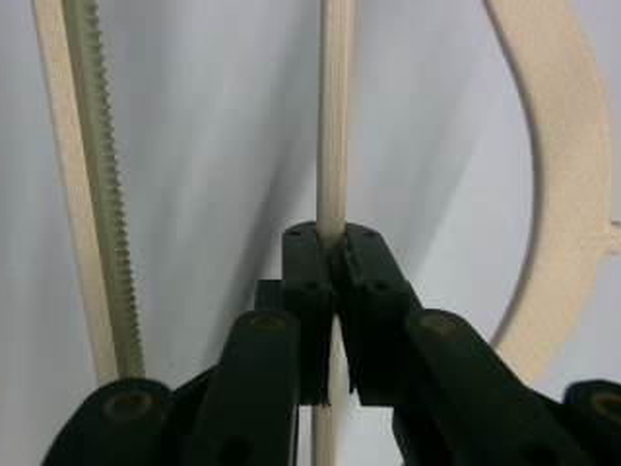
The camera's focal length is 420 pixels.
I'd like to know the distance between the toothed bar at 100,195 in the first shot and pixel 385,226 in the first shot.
~5.4 in
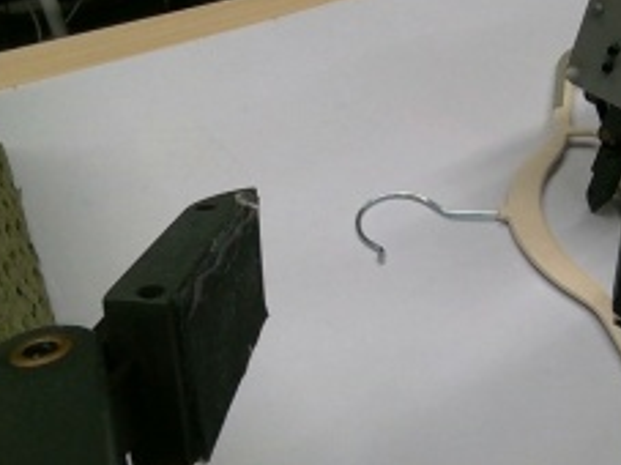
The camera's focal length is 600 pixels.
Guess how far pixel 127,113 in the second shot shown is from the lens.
~16.2 in
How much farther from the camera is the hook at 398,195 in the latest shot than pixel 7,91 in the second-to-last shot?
8.3 in
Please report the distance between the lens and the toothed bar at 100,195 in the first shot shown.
~3.1 in
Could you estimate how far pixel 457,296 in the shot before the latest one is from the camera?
~8.8 in
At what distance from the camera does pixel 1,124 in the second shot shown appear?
~16.1 in
